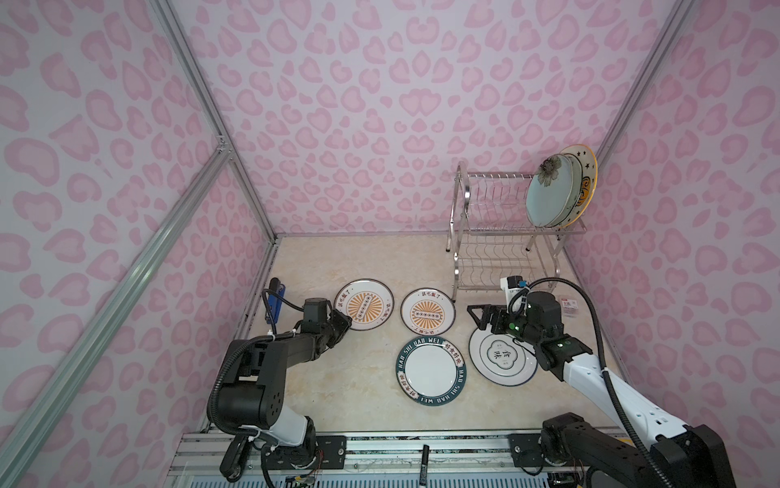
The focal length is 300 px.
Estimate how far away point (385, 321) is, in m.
0.96
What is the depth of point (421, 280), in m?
1.09
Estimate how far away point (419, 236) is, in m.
1.23
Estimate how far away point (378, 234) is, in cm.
125.5
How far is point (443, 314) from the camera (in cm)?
99.3
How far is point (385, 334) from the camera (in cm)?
95.4
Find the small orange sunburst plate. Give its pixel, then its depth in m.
(429, 311), 0.998 m
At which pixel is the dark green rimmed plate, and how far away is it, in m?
(430, 371), 0.868 m
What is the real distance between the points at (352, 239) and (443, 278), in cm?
40.4
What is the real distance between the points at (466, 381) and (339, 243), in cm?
68.9
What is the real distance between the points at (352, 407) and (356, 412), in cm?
1.8
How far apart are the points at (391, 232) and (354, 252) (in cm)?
17.5
